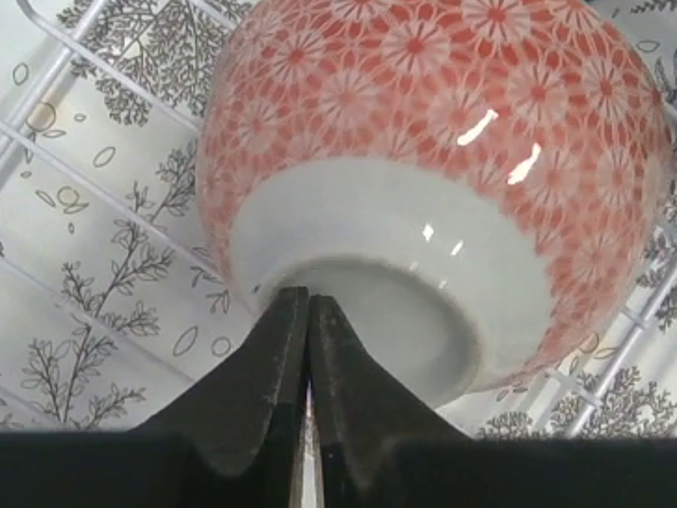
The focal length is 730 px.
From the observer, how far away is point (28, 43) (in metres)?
0.214

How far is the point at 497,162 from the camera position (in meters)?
0.130

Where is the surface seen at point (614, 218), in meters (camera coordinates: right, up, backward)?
(0.053, 0.007, -0.142)

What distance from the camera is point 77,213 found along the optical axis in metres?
0.222

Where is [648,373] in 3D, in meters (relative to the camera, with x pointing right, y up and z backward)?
(0.109, -0.042, -0.261)

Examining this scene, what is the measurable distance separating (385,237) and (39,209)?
134 millimetres

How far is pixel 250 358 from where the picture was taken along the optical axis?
0.344 ft

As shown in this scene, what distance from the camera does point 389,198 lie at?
131 mm

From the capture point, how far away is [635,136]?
0.467ft

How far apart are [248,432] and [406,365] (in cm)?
7.8

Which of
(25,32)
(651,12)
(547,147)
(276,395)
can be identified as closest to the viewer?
(276,395)

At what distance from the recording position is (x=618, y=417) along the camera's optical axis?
261mm

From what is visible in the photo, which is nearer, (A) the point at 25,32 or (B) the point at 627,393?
(A) the point at 25,32

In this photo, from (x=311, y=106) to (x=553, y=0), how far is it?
52mm

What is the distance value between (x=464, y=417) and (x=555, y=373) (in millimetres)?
34

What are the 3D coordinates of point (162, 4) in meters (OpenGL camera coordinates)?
(-0.054, 0.077, -0.219)

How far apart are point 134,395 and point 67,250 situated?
5.1cm

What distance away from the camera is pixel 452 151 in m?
0.130

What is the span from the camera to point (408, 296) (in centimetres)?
13.8

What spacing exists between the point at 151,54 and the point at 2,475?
0.205m

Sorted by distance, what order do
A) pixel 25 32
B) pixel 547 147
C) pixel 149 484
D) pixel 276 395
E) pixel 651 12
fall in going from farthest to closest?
pixel 651 12
pixel 25 32
pixel 547 147
pixel 276 395
pixel 149 484

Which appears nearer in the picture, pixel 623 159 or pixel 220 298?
pixel 623 159
